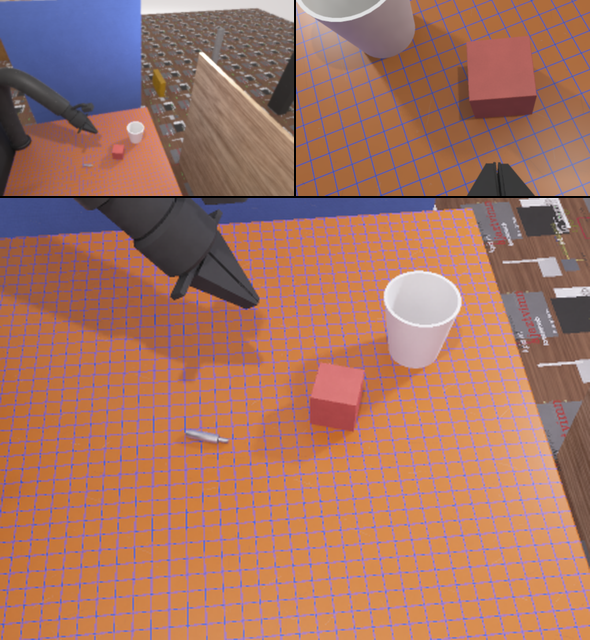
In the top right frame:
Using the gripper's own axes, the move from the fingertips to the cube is 0.01 meters to the right, 0.00 meters up and 0.12 meters forward.
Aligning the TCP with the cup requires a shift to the left.
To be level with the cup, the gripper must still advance 0.14 meters.
